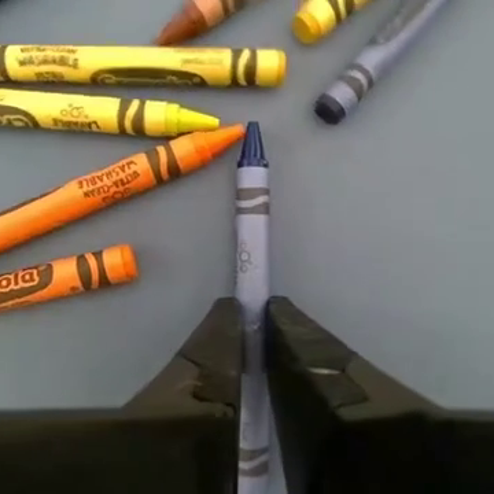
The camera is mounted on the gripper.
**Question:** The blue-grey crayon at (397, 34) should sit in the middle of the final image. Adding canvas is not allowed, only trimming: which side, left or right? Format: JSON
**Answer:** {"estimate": "left"}

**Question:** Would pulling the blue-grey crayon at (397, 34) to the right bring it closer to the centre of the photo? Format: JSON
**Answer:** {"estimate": "no"}

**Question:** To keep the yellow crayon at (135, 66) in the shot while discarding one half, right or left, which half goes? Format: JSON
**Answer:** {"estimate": "right"}

